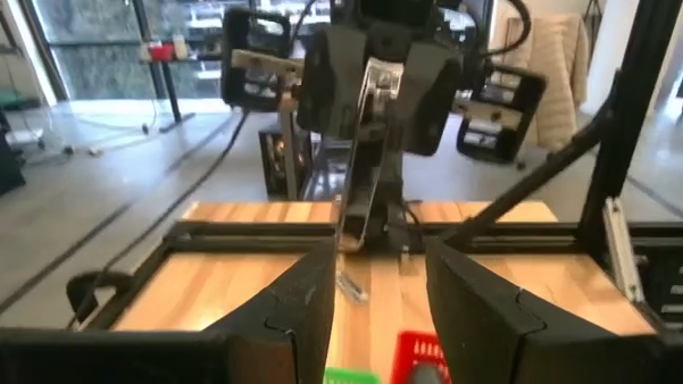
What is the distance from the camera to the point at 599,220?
0.568 metres

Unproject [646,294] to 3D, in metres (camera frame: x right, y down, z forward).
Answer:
(0.525, 0.177, 0.611)

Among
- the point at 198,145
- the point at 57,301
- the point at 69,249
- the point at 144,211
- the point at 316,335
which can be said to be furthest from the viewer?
the point at 198,145

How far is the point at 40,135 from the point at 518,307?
5071 mm

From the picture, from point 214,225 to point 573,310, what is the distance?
61.1cm

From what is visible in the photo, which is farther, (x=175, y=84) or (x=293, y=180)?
(x=175, y=84)

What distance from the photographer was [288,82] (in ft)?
0.713

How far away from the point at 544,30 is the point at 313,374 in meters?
3.118

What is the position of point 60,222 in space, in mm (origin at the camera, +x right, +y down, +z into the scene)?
(-1931, 207, 2565)

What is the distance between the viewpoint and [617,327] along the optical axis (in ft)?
1.515

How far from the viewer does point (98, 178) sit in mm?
3205

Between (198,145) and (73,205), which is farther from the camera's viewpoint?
(198,145)

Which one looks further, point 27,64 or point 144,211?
point 27,64

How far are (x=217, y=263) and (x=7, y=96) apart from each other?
482.6 cm

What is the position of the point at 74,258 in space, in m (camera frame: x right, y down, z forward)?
(-1.565, 0.390, 2.183)

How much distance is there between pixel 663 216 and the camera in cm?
220.9

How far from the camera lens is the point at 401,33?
20.4cm

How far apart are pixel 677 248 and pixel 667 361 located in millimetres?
751

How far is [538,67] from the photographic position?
2618 millimetres

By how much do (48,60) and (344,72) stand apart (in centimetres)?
603.9

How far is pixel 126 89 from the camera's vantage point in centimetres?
477.9

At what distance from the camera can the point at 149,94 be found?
15.690ft

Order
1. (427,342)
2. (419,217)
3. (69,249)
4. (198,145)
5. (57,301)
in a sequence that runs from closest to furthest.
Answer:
(427,342) → (419,217) → (57,301) → (69,249) → (198,145)
